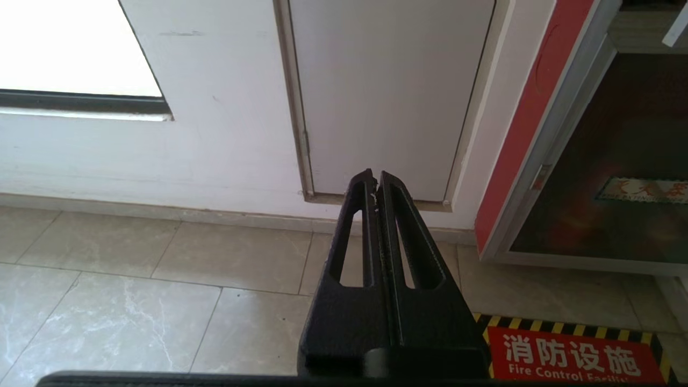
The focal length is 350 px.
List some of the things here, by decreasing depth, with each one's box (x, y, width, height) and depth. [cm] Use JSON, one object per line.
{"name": "red floor sign", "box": [488, 327, 177, 57], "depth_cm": 111.0}
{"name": "window", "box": [0, 0, 169, 113], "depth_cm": 108.7}
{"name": "white access panel door", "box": [290, 0, 203, 201], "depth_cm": 98.2}

